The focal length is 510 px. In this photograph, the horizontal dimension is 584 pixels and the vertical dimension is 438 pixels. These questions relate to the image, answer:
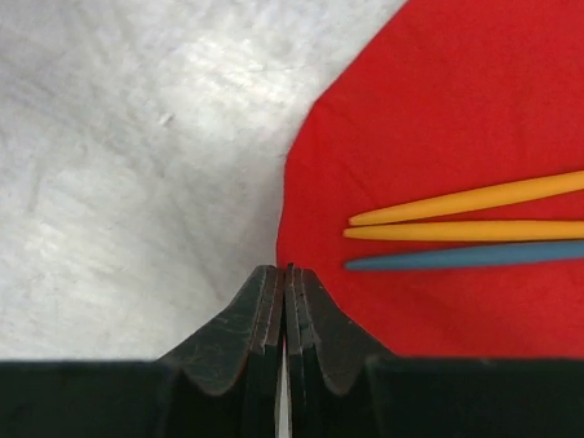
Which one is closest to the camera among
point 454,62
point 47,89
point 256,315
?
point 256,315

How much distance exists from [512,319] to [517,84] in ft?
0.326

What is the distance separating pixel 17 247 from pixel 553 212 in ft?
0.710

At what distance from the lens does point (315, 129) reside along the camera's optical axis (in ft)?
0.652

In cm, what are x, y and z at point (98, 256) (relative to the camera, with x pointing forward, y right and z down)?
(19.3, -7.4, 1.4)

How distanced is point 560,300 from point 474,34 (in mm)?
119

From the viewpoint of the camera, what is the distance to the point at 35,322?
0.630 feet

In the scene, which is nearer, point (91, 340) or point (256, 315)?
point (256, 315)

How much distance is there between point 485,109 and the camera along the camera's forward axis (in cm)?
20.7

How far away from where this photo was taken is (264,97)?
19.4cm

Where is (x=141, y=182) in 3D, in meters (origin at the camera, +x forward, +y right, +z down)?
(0.192, -0.057, -0.014)

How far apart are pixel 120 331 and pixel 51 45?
0.360ft

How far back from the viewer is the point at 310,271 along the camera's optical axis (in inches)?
5.49

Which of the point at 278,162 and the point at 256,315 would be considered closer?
the point at 256,315

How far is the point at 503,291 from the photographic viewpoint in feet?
0.715

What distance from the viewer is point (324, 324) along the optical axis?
0.096m

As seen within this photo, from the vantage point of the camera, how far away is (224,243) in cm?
20.0
